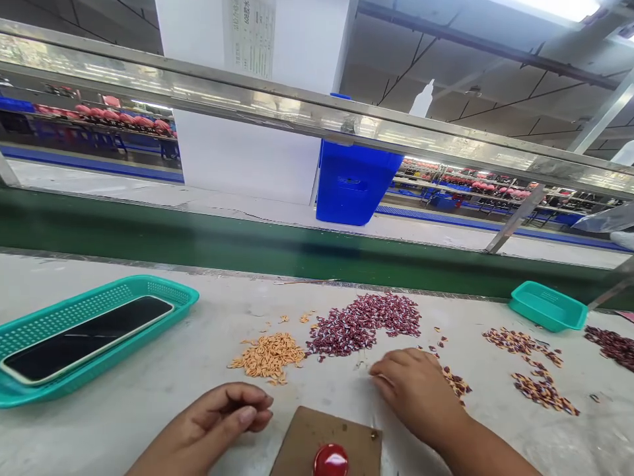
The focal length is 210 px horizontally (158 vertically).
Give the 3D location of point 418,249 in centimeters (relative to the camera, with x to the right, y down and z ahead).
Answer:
(43.7, 6.7, 84.8)

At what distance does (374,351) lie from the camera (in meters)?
0.38

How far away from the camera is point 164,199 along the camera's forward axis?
3.343 ft

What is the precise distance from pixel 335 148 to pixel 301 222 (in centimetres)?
42.1

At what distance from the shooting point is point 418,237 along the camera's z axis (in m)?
1.00

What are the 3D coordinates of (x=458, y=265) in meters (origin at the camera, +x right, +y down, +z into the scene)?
(0.576, 0.151, 0.784)

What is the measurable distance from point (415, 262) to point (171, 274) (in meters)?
0.76

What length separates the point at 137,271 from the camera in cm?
53.2

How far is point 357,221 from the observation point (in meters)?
1.04

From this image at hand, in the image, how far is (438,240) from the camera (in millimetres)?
1009

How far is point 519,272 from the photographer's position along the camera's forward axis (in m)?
0.80

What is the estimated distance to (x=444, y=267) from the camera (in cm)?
77.0

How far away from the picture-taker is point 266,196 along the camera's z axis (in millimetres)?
1269

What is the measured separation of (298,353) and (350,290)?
21.6cm

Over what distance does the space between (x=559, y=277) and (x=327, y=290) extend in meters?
1.09

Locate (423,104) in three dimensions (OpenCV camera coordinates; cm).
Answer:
(20.1, -33.4, 37.0)
